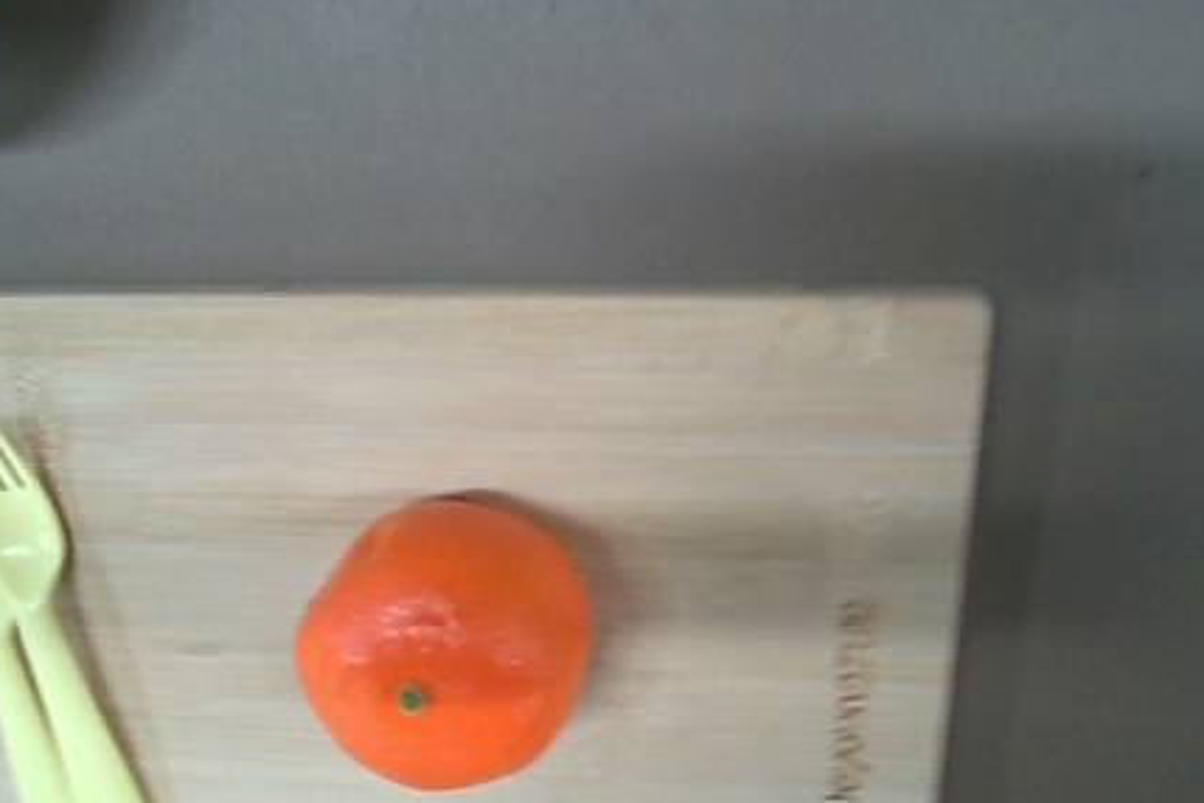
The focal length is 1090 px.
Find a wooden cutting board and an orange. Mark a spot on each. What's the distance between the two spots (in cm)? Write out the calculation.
Wooden cutting board: at (747, 459), depth: about 29.2 cm
Orange: at (442, 647), depth: about 26.0 cm
Gap across the image: about 9.0 cm
Depth gap = 29.2 - 26.0 = 3.2 cm
Total distance = sqrt(gap across the image^2 + depth gap^2) = sqrt(9.0^2 + 3.2^2) = 9.6 cm
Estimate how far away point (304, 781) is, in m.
0.35
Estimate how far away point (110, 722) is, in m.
0.35
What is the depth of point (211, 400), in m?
0.30
